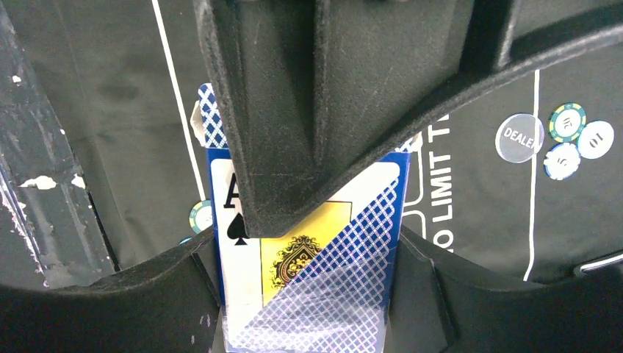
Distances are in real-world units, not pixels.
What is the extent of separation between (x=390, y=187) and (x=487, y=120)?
0.270 meters

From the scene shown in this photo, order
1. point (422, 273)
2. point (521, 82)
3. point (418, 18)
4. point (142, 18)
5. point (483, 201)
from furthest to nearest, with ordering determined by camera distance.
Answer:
point (483, 201)
point (521, 82)
point (142, 18)
point (422, 273)
point (418, 18)

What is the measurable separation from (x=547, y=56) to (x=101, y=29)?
316mm

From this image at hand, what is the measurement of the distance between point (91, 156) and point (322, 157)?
28.7 cm

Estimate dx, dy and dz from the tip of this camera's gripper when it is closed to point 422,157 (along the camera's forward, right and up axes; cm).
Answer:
(17.1, 11.3, 4.1)

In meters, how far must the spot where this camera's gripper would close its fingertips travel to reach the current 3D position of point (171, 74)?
0.208

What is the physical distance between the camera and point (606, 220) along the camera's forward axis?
1.193 feet

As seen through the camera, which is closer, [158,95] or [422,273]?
[422,273]

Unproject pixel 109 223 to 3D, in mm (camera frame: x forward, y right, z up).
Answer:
(306, -196, -42)

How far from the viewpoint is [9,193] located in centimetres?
28.8

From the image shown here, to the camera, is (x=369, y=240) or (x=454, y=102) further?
(x=369, y=240)

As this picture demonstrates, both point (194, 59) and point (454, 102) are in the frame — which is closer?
point (454, 102)

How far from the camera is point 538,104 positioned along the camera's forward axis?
1.050 feet

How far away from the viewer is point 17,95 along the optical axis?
0.270 m

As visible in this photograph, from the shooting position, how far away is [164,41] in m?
0.270

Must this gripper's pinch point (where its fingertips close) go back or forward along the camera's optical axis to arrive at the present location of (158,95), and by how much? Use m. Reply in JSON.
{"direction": "forward", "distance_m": 0.131}

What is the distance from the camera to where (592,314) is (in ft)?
0.101

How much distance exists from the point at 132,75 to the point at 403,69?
277 mm

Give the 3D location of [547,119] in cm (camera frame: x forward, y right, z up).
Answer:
(32.5, 24.3, 6.2)

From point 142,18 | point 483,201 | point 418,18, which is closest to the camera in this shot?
point 418,18

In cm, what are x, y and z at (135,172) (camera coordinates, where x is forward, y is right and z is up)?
(29.4, -16.4, 0.7)

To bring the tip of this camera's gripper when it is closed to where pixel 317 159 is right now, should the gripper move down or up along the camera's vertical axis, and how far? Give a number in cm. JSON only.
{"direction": "up", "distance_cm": 2.5}

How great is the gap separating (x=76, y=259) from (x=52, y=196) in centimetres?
6.6

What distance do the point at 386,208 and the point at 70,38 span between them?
30.3 cm

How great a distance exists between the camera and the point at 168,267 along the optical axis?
8.3 cm

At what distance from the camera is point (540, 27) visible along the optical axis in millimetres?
61

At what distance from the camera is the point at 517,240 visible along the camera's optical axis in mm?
357
